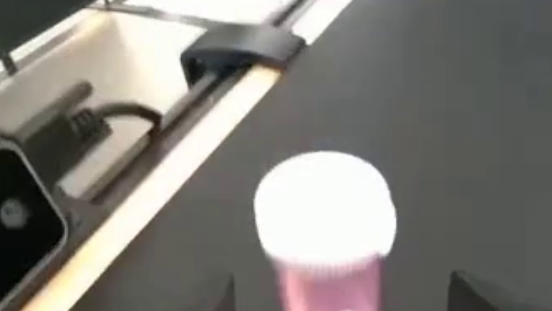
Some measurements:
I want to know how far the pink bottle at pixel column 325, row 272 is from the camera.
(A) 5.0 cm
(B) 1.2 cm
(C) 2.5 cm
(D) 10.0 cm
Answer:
(D)
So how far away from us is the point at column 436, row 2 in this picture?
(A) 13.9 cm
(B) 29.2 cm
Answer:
(B)
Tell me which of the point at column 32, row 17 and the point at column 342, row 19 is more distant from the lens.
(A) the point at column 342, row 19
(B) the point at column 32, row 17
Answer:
(B)
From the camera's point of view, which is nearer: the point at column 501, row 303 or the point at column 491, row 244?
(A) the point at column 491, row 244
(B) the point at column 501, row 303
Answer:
(B)
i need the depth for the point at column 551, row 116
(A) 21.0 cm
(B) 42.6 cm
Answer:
(A)
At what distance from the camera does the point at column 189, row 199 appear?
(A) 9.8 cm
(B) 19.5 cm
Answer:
(B)
